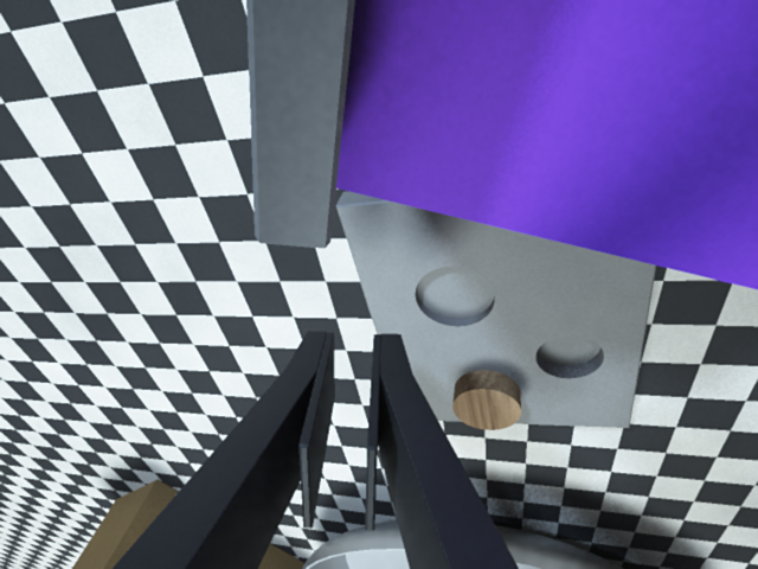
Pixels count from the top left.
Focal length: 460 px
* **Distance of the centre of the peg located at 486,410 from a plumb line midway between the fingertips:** 0.056 m
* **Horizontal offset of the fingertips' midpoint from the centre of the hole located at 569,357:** 0.062 m
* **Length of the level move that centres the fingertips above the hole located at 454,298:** 0.022 m
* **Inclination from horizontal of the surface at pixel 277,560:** 90 deg
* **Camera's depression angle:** 49 deg
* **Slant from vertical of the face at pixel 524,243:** 90 deg
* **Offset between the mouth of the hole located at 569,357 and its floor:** 0.005 m
